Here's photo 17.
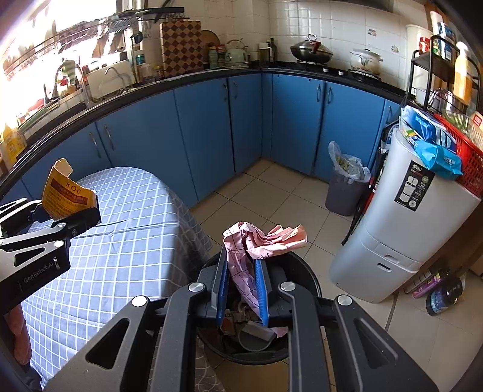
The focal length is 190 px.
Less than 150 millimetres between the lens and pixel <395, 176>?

No

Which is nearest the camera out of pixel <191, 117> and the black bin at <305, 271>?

black bin at <305, 271>

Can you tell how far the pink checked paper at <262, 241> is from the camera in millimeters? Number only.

111

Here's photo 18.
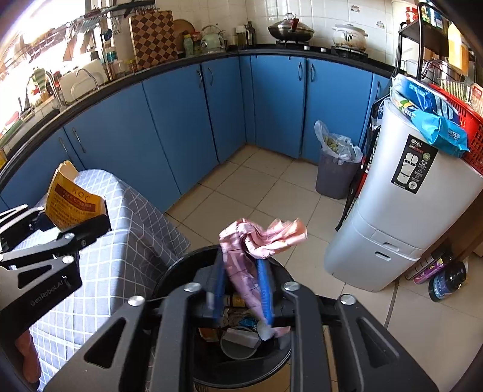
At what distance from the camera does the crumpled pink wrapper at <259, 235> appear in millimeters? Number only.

114

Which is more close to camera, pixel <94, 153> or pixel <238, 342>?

pixel <238, 342>

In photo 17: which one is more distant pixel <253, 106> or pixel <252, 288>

pixel <253, 106>

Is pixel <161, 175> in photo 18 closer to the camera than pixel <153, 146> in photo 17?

No

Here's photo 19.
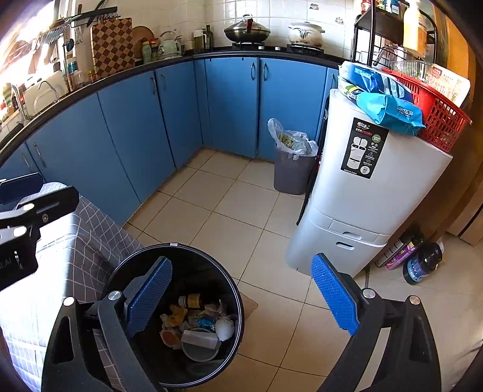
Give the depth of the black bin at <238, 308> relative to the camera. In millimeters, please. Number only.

211

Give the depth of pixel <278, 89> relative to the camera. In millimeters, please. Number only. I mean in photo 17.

1075

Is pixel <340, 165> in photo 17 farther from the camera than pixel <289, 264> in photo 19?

Yes

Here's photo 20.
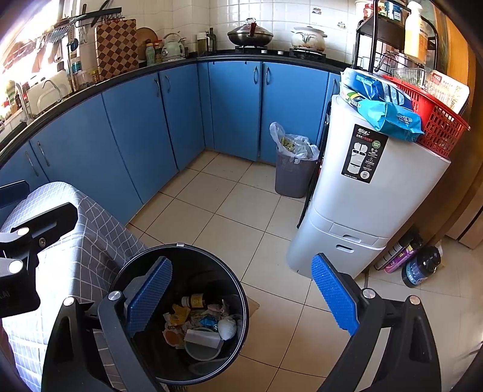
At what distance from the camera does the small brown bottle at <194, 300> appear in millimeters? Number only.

397

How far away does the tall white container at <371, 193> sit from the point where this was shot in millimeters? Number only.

388

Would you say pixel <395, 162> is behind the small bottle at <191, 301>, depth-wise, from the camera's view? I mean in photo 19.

No

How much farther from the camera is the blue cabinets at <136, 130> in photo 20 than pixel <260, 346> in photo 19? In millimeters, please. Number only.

228

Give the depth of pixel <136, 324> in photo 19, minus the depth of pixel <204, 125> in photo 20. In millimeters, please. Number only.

-1246

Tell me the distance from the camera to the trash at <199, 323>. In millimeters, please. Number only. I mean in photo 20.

367

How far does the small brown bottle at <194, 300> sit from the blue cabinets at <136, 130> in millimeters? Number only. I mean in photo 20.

850

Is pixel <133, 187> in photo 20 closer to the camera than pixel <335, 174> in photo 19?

No

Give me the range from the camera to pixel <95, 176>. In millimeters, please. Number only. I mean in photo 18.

348

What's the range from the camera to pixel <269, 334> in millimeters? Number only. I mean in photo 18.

327

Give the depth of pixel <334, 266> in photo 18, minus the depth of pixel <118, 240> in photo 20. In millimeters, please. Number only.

310

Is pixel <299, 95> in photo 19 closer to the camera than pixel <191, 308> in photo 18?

No

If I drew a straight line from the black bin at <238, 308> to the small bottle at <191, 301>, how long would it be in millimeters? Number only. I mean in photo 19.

232

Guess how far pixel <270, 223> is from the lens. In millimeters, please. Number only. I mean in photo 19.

975

